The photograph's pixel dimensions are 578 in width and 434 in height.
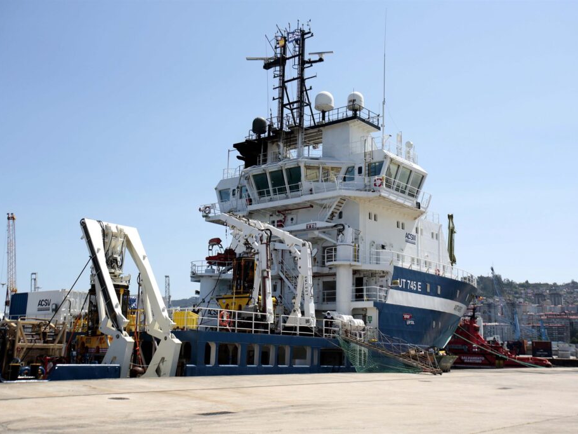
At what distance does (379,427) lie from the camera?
9.35 m

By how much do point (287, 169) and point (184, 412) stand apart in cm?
2086

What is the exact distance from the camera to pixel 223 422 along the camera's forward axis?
9598mm

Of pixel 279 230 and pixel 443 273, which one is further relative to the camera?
pixel 443 273

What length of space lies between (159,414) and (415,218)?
24498 millimetres

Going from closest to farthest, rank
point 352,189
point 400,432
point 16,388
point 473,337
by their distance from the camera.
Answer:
point 400,432 < point 16,388 < point 352,189 < point 473,337

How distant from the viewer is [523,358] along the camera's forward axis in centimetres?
4119

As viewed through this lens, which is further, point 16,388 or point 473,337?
point 473,337

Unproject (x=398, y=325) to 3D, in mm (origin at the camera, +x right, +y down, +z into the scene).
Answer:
(5016, 4986, 28060)

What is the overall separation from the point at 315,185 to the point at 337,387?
48.0 ft

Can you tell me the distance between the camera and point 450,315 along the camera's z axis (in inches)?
1257

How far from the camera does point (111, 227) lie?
19.1 m

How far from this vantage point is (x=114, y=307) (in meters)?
17.8

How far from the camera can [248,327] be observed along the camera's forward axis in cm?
2387

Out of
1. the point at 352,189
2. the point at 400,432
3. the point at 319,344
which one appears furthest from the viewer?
the point at 352,189

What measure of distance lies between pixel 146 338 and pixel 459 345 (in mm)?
26260

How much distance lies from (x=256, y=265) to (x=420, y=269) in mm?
11170

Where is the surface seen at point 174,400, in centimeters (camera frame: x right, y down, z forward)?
(-233, 372, 1241)

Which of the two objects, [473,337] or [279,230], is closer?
[279,230]

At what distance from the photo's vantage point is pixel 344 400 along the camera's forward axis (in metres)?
13.7

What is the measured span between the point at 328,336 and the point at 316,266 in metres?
4.65

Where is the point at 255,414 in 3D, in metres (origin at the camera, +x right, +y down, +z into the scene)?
(-0.59, 3.45, 10.70)

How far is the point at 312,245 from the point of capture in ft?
97.8
